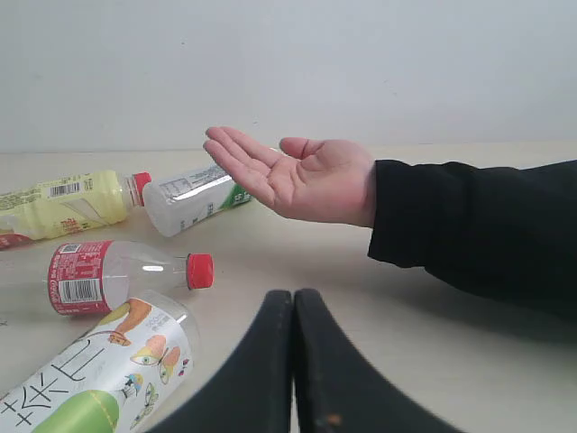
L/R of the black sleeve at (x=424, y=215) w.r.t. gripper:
Right.
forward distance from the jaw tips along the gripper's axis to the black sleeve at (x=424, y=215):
190 millimetres.
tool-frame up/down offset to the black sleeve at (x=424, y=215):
47 millimetres down.
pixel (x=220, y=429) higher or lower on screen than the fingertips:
Lower.
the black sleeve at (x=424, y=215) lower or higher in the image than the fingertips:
Higher.
